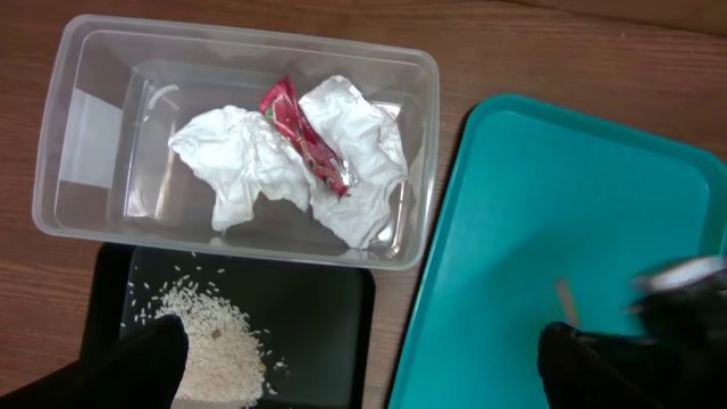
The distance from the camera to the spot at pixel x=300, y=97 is 0.385 m.
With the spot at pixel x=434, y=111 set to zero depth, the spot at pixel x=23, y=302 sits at 0.083 m.
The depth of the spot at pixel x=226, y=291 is 0.391 m.
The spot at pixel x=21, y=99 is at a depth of 0.407 m.
